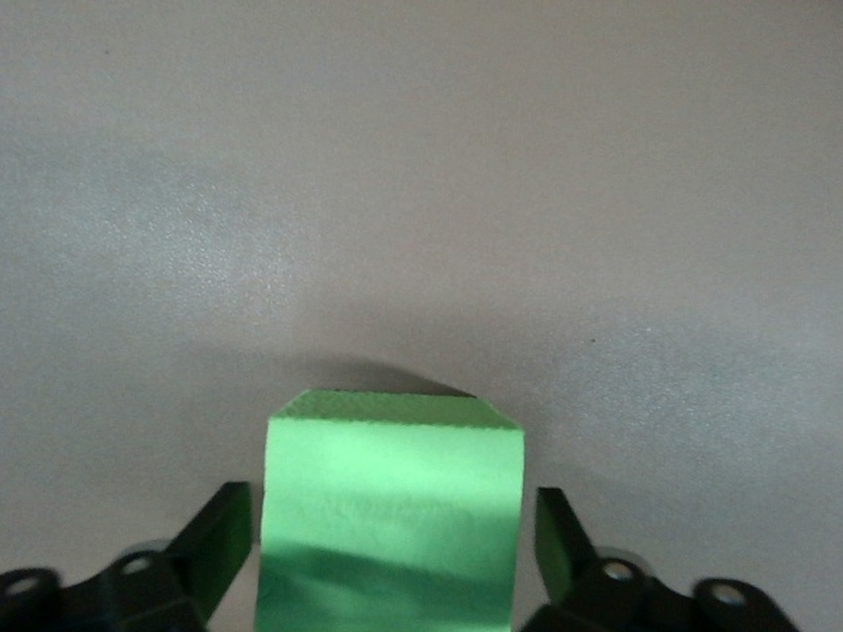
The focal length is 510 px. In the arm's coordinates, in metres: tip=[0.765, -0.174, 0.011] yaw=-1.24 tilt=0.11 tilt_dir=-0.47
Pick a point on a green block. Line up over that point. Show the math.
Green block: at (391, 528)
Where the gripper would land: (393, 514)
Offset right in the image ≈ -0.001 m
Offset up in the image ≈ 0.015 m, ignoring height (the point only appears below the landing spot because of the viewpoint)
Image right, in the arm's axes = (cos(yaw), sin(yaw)) = (cos(-1.24), sin(-1.24)) = (0.325, -0.946)
Image up, in the arm's axes = (-sin(yaw), cos(yaw)) = (0.946, 0.325)
Move = offset right × image right + offset up × image up = -0.001 × (0.325, -0.946) + 0.015 × (0.946, 0.325) = (0.014, 0.006) m
Target = tip + move = (0.765, -0.174) + (0.014, 0.006) = (0.779, -0.168) m
Length of the move = √(0.014² + 0.006²) = 0.015 m
Lined up to begin with (within 0.02 m)? 0.015 < 0.02, so yes
